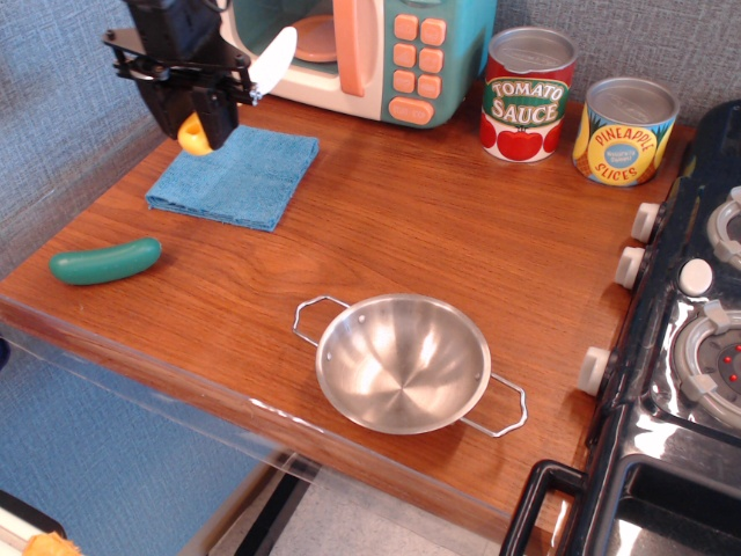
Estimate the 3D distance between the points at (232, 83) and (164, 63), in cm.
4.0
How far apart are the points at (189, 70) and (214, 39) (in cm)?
2.7
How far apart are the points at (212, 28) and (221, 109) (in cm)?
4.8
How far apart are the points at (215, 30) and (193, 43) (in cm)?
2.1
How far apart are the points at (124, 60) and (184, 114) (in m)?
0.049
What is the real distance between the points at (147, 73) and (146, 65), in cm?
0.5
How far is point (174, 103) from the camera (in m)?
0.459
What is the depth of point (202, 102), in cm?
42.6
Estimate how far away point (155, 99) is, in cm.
44.2
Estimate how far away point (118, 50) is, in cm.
43.9
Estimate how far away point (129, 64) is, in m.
0.445
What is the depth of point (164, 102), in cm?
45.0
